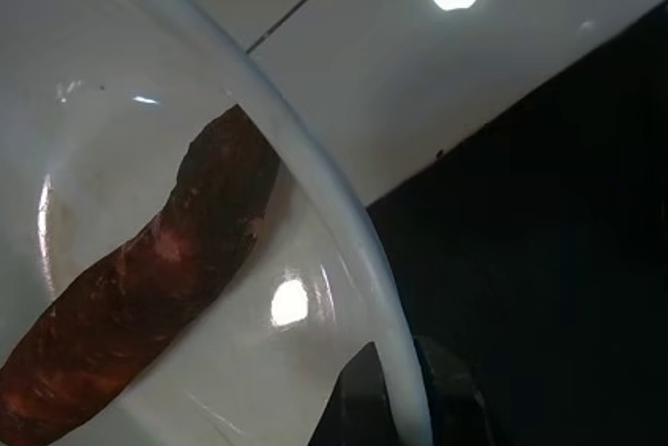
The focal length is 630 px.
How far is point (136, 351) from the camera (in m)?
0.137
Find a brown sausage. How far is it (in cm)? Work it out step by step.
Position in the image: (131, 301)
Edges: (102, 259), (181, 328)
Size in pixels = √((181 − 102)² + (328 − 259)²) = 105 px
Physical size ≈ 2.2 cm
Depth = focal length × physical size / size in pixels = 630 × 2.2 / 105 = 13.2 cm
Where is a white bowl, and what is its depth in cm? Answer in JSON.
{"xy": [37, 83], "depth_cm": 12.6}
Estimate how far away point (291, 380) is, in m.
0.133
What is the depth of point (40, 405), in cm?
14.7
